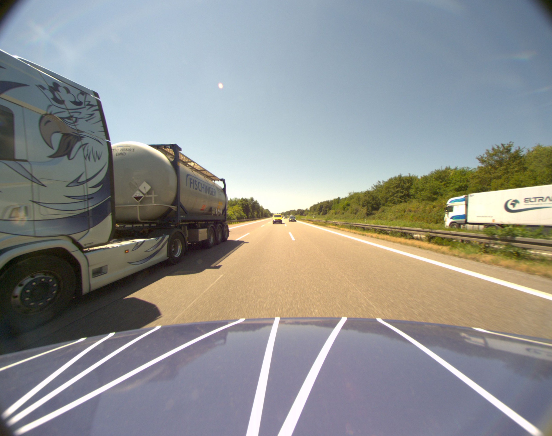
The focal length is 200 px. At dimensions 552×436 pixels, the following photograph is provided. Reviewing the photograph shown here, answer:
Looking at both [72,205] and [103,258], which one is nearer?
[72,205]

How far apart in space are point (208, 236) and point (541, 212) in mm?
22874

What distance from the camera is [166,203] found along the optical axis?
20.5 ft

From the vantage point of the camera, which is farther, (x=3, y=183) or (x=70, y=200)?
(x=70, y=200)

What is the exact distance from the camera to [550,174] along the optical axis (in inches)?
928

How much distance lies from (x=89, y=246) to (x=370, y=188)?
7279 centimetres

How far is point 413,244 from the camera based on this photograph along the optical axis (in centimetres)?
992

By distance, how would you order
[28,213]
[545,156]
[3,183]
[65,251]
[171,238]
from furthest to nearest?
[545,156], [171,238], [65,251], [28,213], [3,183]

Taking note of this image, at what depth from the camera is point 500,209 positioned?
55.1ft

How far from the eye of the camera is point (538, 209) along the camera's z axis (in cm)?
1429

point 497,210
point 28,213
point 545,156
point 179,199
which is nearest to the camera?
point 28,213

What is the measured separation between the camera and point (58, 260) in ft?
11.6

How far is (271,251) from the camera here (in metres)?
9.25

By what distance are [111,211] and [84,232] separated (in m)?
0.69

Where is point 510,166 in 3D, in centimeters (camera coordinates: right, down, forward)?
(3840, -843, 3207)

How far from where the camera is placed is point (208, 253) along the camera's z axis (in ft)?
30.6

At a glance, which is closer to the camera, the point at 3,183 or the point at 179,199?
the point at 3,183

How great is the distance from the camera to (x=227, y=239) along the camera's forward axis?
12684 mm

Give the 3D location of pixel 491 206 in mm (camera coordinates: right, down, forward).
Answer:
(19354, -1063, 17615)

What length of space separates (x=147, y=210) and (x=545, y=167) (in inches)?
1733

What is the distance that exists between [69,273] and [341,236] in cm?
1450

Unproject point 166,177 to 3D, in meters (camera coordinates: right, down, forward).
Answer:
(-3.40, -1.25, 6.20)

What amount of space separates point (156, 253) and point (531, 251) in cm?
1060
